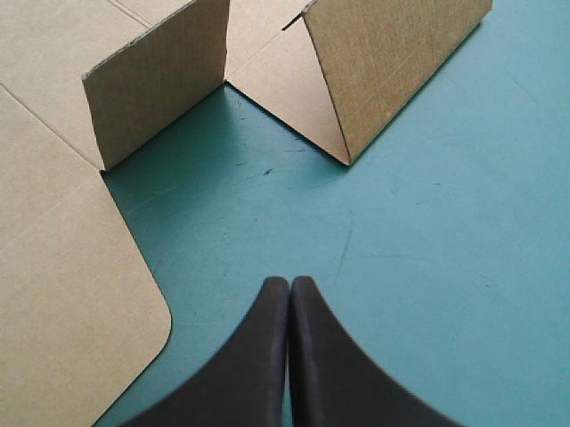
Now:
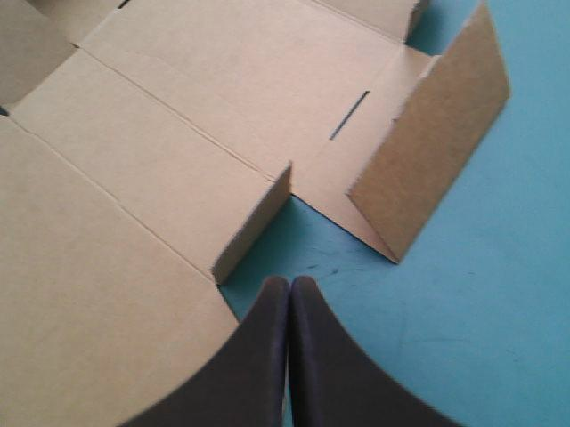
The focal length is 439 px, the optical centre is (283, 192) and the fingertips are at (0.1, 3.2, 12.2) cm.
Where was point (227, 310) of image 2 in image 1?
[111, 204]
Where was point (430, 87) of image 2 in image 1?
out of view
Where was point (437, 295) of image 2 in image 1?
[394, 206]
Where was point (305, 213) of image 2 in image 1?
[239, 104]
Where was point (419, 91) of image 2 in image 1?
out of view
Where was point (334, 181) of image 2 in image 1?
[281, 72]
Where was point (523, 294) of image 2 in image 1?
[497, 210]
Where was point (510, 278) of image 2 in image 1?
[483, 193]
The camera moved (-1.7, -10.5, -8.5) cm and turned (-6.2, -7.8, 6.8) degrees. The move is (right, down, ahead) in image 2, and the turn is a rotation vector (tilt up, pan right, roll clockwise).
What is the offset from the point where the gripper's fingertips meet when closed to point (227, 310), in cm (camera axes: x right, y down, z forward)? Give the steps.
Match in image 1: (111, 204)
Lens distortion: small
Corrected for the turn = (111, 204) rotated by (6.2, 7.8, -6.8) degrees = (176, 173)
Disparity in y = 173 - 310 = -137 px
Pixels from centre = 173 - 192 = -19 px
Depth = (focal length · move down - pixels from centre · move ahead) / disparity = (439 · (-10.5) - (-19) · (-8.5)) / (-137) = (-4609.5 - 161.5) / (-137) = -4771 / (-137) = 34.8 cm
Right of the camera = (x - centre x) · depth / focal length = (227 - 283) · 34.8 / 439 = -4.4 cm
Down from the camera = (y - centre y) · depth / focal length = (310 - 192) · 34.8 / 439 = 9.4 cm
Offset = (right, down, depth) - fingertips = (-4.4, 9.4, 34.8) - (0.1, 3.2, 12.2) = (-4.5, 6.2, 22.6) cm
Between the fingers? no
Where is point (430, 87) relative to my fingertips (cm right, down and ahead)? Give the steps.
Match in image 1: out of view, so can't triangulate
Depth ≈ 30.3 cm
Right of the camera ≈ 10.0 cm
Down from the camera ≈ -7.2 cm
Offset = (right, down, depth) - fingertips = (10.0, -7.2, 30.3) - (0.1, 3.2, 12.2) = (9.9, -10.4, 18.1) cm
Between the fingers? no
